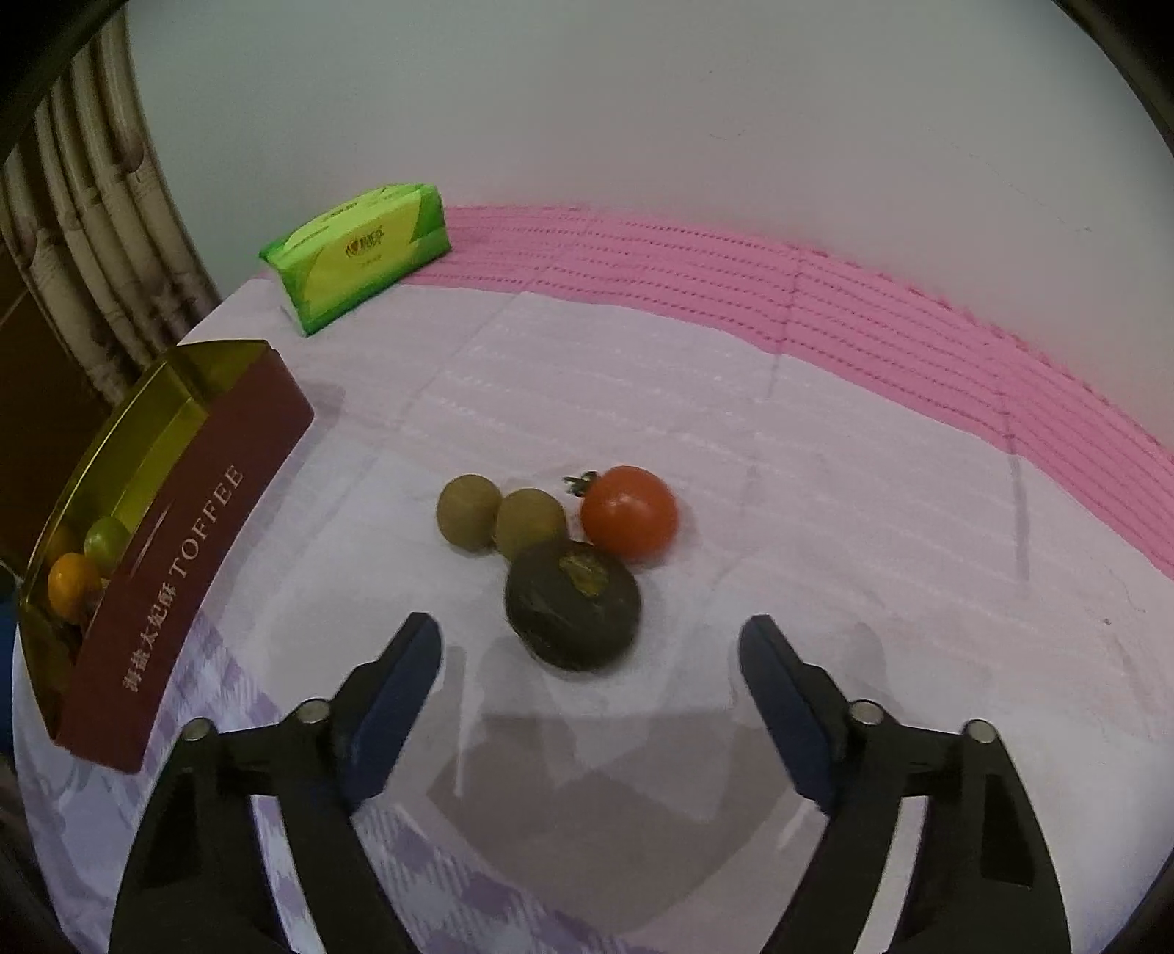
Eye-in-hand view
**Question:** Tell me if the tomato at [629, 508] is wider than 3 inches. (yes/no)
**Answer:** no

**Question:** Not the length, the width: how wide is the dark avocado at [572, 601]?
**Answer:** The dark avocado at [572, 601] is approximately 1.5 inches in width.

**Question:** Camera-to-dark avocado at [572, 601] range?
**Answer:** In camera coordinates, the dark avocado at [572, 601] has a depth of 4.6 inches.

**Question:** Which is the more faraway one, the green tissue box at [360, 246] or the tomato at [629, 508]?
**Answer:** Between the tomato at [629, 508] and the green tissue box at [360, 246], the one that lies farther from the camera is the green tissue box.

**Question:** Next, the distance between the tomato at [629, 508] and the green tissue box at [360, 246].
**Answer:** The direct distance between the tomato at [629, 508] and the green tissue box at [360, 246] works out to 11.0 inches.

